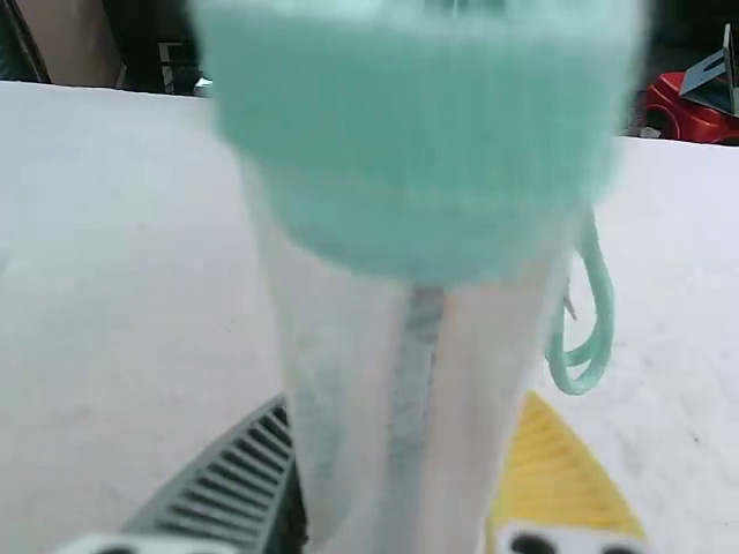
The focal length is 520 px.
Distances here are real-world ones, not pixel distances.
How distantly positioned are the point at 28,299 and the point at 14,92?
223mm

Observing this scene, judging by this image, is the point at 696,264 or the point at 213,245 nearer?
the point at 213,245

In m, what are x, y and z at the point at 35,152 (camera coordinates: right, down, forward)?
(-0.225, -0.083, 0.352)

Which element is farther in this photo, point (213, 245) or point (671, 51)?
point (671, 51)

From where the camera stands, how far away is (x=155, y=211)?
328 mm

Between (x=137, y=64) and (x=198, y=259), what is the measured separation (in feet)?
4.000

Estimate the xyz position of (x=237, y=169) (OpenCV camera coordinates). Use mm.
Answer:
(-94, -76, 372)

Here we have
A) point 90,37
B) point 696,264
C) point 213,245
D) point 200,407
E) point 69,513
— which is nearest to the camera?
point 69,513

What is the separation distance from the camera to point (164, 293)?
284 millimetres

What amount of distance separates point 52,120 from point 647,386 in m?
0.430

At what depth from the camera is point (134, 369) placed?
24.9 cm

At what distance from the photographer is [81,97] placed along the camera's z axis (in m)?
0.408

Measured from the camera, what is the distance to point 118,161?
1.175 ft

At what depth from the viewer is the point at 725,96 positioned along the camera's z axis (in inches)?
52.45

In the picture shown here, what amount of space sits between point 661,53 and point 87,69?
1597mm

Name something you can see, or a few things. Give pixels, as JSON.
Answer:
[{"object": "pouch", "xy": [416, 173]}]

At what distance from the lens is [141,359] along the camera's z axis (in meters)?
0.254

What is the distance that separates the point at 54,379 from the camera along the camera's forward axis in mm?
240
